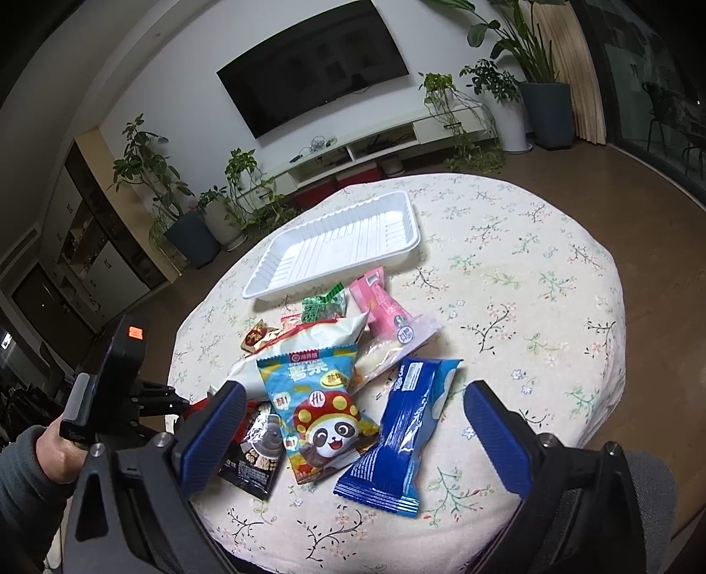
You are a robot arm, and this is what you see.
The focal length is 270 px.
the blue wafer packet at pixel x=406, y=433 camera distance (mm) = 161
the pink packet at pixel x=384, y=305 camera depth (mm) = 265
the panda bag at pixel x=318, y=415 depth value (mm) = 179
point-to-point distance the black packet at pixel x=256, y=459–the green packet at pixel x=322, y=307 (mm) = 183
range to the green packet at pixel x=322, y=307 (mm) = 315
